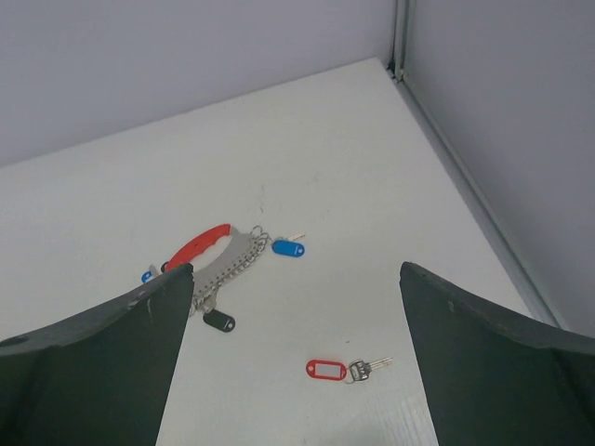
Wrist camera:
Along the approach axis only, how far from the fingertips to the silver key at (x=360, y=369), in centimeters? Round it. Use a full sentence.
The silver key at (x=360, y=369) lies ahead of the gripper tips, along the gripper axis, by 6 centimeters.
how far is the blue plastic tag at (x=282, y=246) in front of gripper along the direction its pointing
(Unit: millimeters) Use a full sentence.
Depth-wise, along the approach, the blue plastic tag at (x=282, y=246) lies in front of the fingers by 231 millimeters.
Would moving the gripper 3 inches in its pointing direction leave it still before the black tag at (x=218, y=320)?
yes
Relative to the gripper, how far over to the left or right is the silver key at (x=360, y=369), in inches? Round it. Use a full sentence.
To be in line with the silver key at (x=360, y=369), the fingertips should slide 3 inches right.
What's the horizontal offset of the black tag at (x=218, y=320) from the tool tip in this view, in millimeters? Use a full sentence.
The side offset from the fingertips to the black tag at (x=218, y=320) works out to 107 millimeters left.
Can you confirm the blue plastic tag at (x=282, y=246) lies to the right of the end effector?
no
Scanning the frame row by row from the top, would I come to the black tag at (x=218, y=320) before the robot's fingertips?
No.
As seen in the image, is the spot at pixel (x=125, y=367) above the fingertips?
No.
